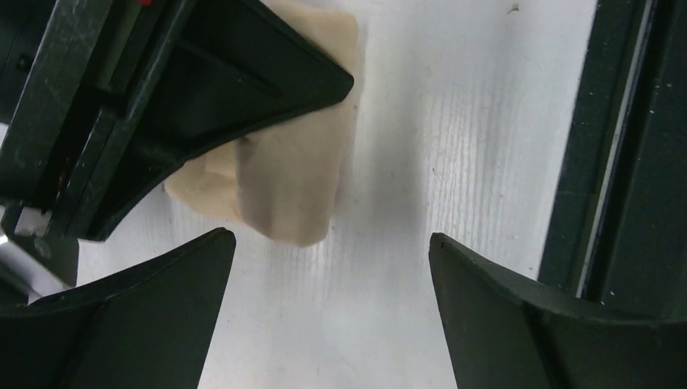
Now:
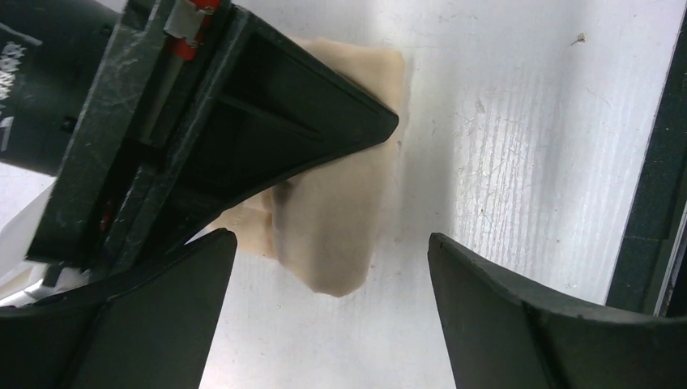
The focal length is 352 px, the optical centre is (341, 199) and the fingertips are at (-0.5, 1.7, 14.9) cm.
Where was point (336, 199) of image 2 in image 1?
[296, 158]
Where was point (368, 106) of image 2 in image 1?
[324, 65]
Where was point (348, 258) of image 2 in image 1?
[310, 218]
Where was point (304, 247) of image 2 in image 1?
[267, 206]
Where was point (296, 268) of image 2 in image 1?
[260, 227]
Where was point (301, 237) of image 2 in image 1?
[264, 195]
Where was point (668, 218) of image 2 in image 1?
[594, 174]
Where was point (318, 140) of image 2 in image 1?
[277, 96]
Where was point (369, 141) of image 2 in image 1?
[326, 101]
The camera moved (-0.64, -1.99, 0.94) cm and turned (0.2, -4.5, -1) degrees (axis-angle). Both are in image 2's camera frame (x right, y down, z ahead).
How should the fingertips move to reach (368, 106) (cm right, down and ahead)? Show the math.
In image 1: (324, 65)
Lens distortion: small
Corrected for the turn = (324, 65) rotated by (-0.2, 4.5, 1) degrees = (354, 66)
Shift in y = 66 - 106 = -40 px
Pixels from centre = 66 - 199 = -133 px
Depth = (focal length × move down - pixels from centre × move ahead) / shift = (352 × (-1.99) - (-133) × 0.94) / (-40) = (-700.48 - (-125.02)) / (-40) = -575.46 / (-40) = 14.4 cm
Right of the camera = (x - centre x) × depth / focal length = (368 - 341) × 14.4 / 352 = 1.1 cm
Down from the camera = (y - centre y) × depth / focal length = (106 - 199) × 14.4 / 352 = -3.8 cm
Offset = (right, down, depth) - fingertips = (1.1, -3.8, 14.4) - (-0.5, 1.7, 14.9) = (1.6, -5.5, -0.5) cm
Between the fingers? no
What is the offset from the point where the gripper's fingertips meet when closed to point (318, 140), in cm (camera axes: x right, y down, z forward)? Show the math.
In image 1: (277, 96)
Lens distortion: small
Corrected for the turn = (277, 96) rotated by (-0.2, 4.5, 1) degrees = (307, 98)
Shift in y = 98 - 140 = -42 px
Pixels from centre = 98 - 199 = -101 px
Depth = (focal length × move down - pixels from centre × move ahead) / shift = (352 × (-1.99) - (-101) × 0.94) / (-42) = (-700.48 - (-94.94)) / (-42) = -605.54 / (-42) = 14.4 cm
Right of the camera = (x - centre x) × depth / focal length = (318 - 341) × 14.4 / 352 = -0.9 cm
Down from the camera = (y - centre y) × depth / focal length = (140 - 199) × 14.4 / 352 = -2.4 cm
Offset = (right, down, depth) - fingertips = (-0.9, -2.4, 14.4) - (-0.5, 1.7, 14.9) = (-0.4, -4.1, -0.5) cm
Between the fingers? no
